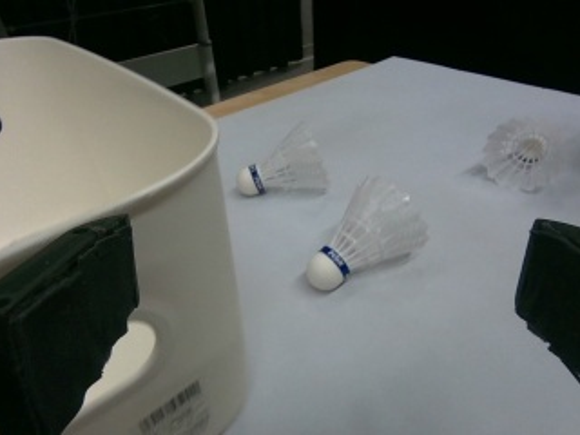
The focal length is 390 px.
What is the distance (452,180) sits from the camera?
0.37m

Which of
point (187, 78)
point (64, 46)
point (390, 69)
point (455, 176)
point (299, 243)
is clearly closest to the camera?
point (64, 46)

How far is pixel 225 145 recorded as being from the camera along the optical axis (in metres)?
0.45

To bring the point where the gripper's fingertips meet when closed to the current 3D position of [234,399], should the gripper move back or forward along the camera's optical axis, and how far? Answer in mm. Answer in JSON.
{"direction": "forward", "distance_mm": 72}

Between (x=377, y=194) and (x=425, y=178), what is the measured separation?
0.440ft

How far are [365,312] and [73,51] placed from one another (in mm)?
239

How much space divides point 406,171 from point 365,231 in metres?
0.15

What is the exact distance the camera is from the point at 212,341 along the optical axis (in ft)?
0.49

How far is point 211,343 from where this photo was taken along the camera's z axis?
0.15 meters

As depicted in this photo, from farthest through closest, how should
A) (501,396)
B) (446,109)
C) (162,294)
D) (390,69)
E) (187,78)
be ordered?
(187,78)
(390,69)
(446,109)
(501,396)
(162,294)

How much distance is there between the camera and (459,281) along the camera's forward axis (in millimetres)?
266

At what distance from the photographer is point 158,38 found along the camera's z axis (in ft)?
6.39

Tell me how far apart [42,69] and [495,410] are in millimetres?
347

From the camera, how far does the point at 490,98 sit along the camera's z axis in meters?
0.52

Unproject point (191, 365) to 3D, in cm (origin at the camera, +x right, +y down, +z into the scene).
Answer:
(-3.6, 5.4, 14.5)

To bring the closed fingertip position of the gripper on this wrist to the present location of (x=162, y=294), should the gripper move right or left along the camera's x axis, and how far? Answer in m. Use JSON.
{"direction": "left", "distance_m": 0.048}

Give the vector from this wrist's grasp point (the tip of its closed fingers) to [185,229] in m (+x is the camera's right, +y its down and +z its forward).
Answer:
(-0.040, -0.004, 0.002)

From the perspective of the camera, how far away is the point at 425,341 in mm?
230

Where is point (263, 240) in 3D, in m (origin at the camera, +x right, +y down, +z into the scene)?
(-0.021, 0.018, 0.312)

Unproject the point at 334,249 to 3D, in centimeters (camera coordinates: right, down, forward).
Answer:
(2.9, 2.1, 25.7)

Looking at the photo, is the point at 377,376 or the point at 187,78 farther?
the point at 187,78

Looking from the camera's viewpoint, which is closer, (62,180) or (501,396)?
(501,396)

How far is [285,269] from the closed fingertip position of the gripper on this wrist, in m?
0.17

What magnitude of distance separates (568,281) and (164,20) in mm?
2214

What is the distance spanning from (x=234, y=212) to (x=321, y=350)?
0.16 m

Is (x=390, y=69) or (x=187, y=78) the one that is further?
(x=187, y=78)

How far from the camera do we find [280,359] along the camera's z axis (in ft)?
0.74
